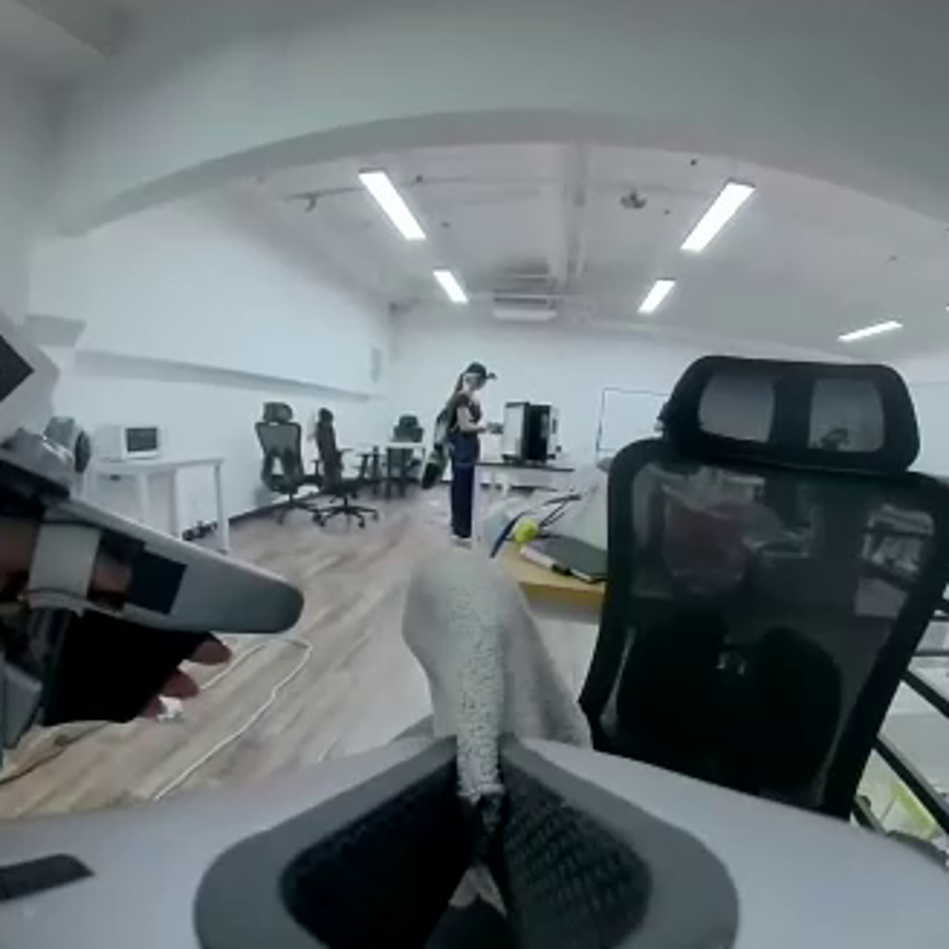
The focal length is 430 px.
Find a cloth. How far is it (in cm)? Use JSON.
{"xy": [475, 643], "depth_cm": 11.6}
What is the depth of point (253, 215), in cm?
315.3
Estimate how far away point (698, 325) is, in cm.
522.7
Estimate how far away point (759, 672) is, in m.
0.538
